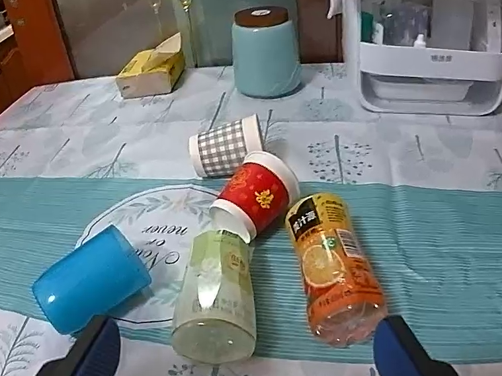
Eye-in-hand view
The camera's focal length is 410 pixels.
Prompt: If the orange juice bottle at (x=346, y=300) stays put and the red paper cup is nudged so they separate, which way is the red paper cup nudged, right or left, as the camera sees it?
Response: left

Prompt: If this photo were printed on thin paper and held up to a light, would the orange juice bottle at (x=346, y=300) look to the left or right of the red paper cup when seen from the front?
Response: right

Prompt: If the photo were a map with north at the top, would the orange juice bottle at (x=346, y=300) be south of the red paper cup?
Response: yes

